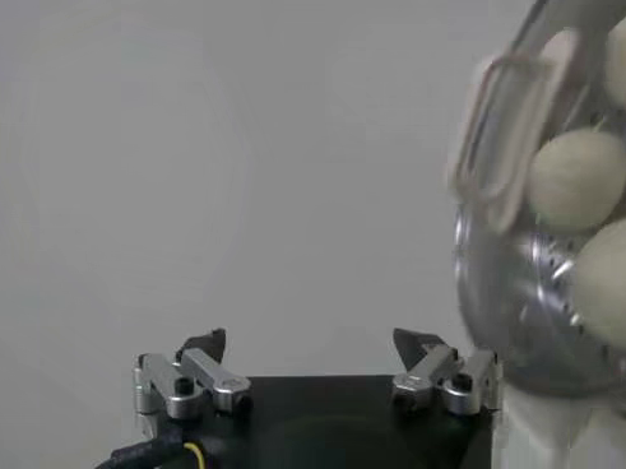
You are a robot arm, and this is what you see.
- depth of the point at (304, 357) (centimetres): 62.3
- camera range to the point at (277, 317) (centimetres): 61.5
- the point at (230, 333) depth (centimetres): 61.6
- the point at (431, 226) range from camera (centimetres): 59.6
- distance between the point at (230, 333) and the point at (464, 24) (centimetres): 53.5
- depth reading for the point at (344, 335) (centimetres): 61.8
- range to the point at (464, 24) (centimetres): 56.3
- the point at (465, 92) depth estimate (centimetres): 57.3
